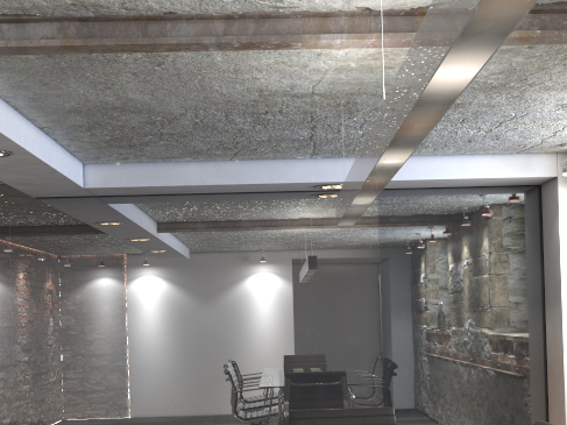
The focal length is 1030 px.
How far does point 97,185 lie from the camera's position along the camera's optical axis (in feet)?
19.3

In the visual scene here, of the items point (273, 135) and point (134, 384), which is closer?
point (273, 135)

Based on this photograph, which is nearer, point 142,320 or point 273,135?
point 273,135

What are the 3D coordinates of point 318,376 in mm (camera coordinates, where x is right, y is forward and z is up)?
(211, 6179, -992)

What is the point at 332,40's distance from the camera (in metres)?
3.09

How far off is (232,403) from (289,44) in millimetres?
3467

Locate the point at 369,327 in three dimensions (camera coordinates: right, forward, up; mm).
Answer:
(522, 6209, -698)

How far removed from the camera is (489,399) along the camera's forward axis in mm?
6144

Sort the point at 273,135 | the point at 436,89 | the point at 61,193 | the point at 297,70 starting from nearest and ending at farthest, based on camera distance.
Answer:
the point at 436,89 → the point at 297,70 → the point at 273,135 → the point at 61,193

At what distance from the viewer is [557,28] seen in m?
3.13

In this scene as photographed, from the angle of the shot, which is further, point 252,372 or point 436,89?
point 252,372

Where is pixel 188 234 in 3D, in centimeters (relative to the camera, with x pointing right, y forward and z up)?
(-57, 626, -14)

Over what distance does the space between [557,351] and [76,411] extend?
2.87 meters

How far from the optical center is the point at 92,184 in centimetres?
588

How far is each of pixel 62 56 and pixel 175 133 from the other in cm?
149

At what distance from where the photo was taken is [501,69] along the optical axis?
3.87 meters

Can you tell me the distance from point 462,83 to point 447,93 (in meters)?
0.08

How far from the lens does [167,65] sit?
146 inches

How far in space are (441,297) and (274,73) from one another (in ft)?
8.98

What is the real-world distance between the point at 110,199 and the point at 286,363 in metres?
1.45

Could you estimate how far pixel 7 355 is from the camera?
20.3 feet

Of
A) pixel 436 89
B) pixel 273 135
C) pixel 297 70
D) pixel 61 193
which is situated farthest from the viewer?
pixel 61 193

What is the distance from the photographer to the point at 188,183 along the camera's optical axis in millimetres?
5879
